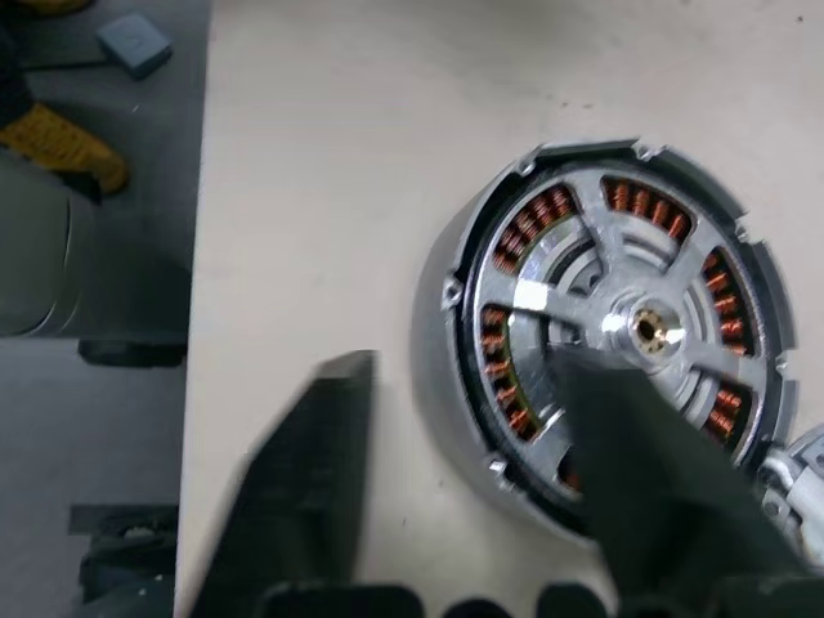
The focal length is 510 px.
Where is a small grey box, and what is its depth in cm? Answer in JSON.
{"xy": [135, 37], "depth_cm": 81.0}
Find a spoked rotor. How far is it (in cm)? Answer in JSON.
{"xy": [585, 303], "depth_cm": 11.1}
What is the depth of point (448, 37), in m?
0.138
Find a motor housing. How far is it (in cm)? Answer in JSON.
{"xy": [514, 424], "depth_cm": 10.5}
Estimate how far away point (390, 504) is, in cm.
11.3
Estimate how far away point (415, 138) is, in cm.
13.0
